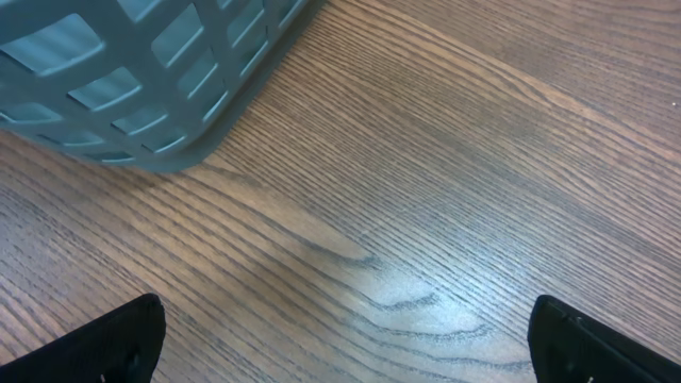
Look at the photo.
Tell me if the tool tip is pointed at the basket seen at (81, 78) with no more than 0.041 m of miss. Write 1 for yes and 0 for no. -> 0
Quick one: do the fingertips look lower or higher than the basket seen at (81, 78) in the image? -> lower
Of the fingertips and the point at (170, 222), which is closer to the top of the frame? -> the point at (170, 222)
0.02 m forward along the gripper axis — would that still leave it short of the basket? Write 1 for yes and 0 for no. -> 1
